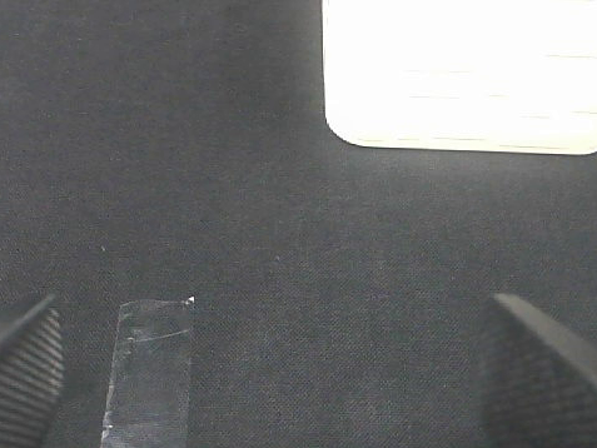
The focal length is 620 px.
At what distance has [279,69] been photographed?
52.5 centimetres

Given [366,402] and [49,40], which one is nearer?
[366,402]

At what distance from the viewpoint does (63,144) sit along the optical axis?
0.46 meters

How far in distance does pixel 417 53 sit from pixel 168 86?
21.5 centimetres

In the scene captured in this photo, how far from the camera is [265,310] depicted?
0.39 m

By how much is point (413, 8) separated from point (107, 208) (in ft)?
0.79

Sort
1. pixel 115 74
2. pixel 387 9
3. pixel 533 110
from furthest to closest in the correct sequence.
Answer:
pixel 115 74, pixel 533 110, pixel 387 9

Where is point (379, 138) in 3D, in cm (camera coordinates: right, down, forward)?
(6.0, -6.4, 46.4)

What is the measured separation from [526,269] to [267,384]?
186 mm

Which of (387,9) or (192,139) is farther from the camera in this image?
(192,139)

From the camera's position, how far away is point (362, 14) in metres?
0.36

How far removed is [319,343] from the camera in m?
0.38

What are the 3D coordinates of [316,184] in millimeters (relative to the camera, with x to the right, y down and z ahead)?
(13, -29, 453)

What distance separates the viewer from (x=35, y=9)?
0.55 m

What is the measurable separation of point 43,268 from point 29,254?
0.60 inches

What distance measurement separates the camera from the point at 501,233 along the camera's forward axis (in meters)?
0.44

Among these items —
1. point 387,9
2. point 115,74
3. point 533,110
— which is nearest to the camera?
point 387,9

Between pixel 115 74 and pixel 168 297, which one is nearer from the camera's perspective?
pixel 168 297

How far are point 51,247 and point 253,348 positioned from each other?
15.0cm

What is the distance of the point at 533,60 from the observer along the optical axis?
39.1 centimetres

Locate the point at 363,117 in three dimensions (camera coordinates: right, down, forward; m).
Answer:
(0.046, -0.076, 0.445)

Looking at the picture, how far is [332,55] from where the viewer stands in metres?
0.42

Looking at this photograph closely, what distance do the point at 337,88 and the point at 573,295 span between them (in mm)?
204
